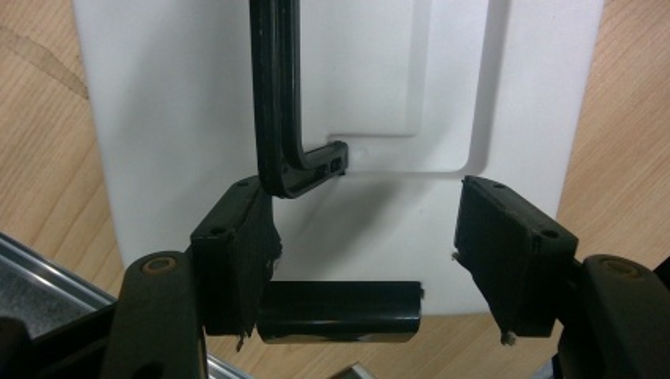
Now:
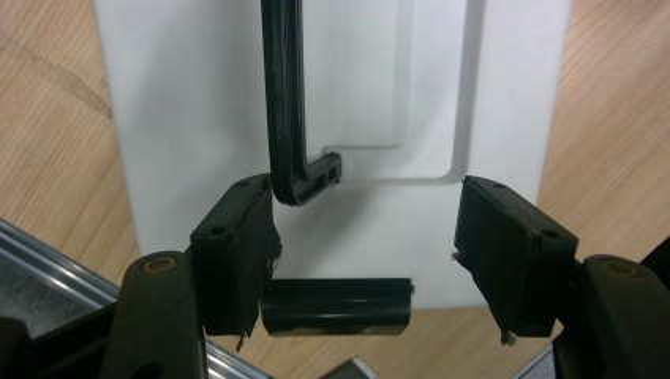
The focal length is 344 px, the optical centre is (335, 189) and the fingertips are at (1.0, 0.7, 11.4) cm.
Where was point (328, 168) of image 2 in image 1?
[331, 158]
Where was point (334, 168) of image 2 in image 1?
[338, 158]
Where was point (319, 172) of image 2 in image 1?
[320, 162]
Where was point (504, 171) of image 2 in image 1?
[527, 164]
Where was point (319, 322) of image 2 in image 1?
[320, 329]
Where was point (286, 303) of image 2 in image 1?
[284, 308]
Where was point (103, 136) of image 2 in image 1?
[79, 120]
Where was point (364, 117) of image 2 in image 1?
[374, 103]
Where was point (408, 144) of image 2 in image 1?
[422, 134]
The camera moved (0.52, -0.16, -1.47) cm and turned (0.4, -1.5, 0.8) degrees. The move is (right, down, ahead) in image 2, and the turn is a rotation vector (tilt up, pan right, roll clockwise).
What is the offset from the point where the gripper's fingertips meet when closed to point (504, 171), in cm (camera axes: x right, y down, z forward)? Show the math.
In image 1: (527, 164)
Lens distortion: small
Without the rotation = (527, 164) rotated by (-0.4, 1.5, -0.8) degrees = (539, 163)
Parallax in x = 539 - 504 = 35 px
Pixels from centre = 539 - 335 = 204 px
Depth = (focal length · move right - pixels from centre · move ahead) / parallax = (344 · 0.52 - 204 · (-1.47)) / 35 = (178.88 - (-299.88)) / 35 = 478.76 / 35 = 13.7 cm
Right of the camera = (x - centre x) · depth / focal length = (504 - 335) · 13.7 / 344 = 6.7 cm
Down from the camera = (y - centre y) · depth / focal length = (171 - 189) · 13.7 / 344 = -0.7 cm
From the fingertips = (right, down, depth) - fingertips = (6.7, -0.7, 13.7) - (1.0, 0.7, 11.4) = (5.7, -1.4, 2.3) cm
Between the fingers? no
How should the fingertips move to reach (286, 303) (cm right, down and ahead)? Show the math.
In image 1: (284, 308)
Lens distortion: small
Without the rotation = (284, 308) rotated by (-0.4, 1.5, -0.8) degrees = (295, 311)
Parallax in x = 295 - 286 = 9 px, too small to triangulate
Estimated depth ≈ 15.5 cm
Right of the camera = (x - centre x) · depth / focal length = (286 - 335) · 15.5 / 344 = -2.2 cm
Down from the camera = (y - centre y) · depth / focal length = (303 - 189) · 15.5 / 344 = 5.1 cm
From the fingertips = (right, down, depth) - fingertips = (-2.2, 5.1, 15.5) - (1.0, 0.7, 11.4) = (-3.2, 4.4, 4.1) cm
Between the fingers? no
